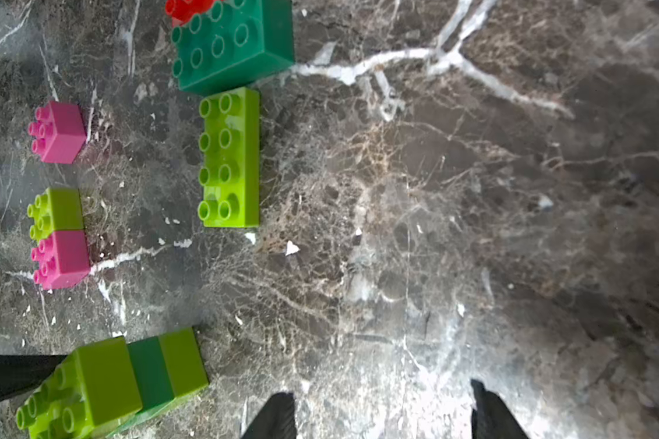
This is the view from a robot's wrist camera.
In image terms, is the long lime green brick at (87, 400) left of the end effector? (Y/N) Y.
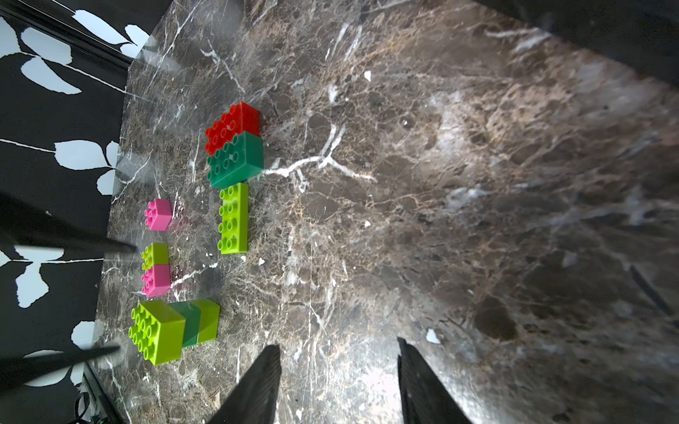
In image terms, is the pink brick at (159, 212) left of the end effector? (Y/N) Y.
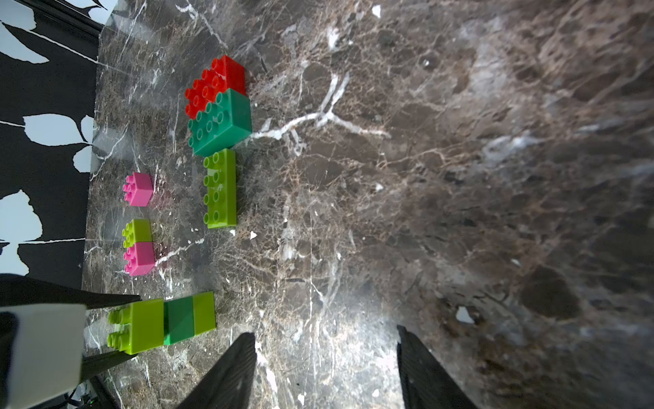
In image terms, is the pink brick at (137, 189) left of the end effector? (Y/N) Y.
